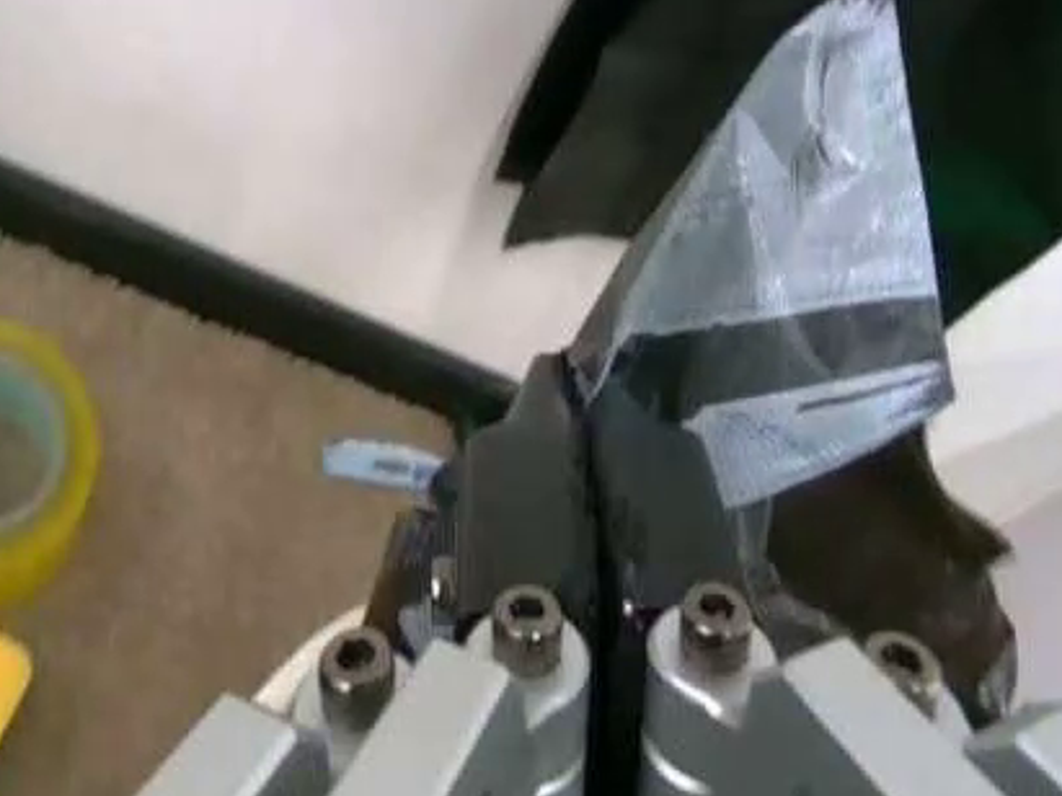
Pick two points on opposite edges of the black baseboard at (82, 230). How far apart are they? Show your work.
True size ≈ 4.0 cm
Edges: (71, 259), (95, 202)
Size in pixels = √((95 - 71)² + (259 - 202)²) = 62 px
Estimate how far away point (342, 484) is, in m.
0.623
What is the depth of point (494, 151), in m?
0.526
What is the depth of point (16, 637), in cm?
47.1
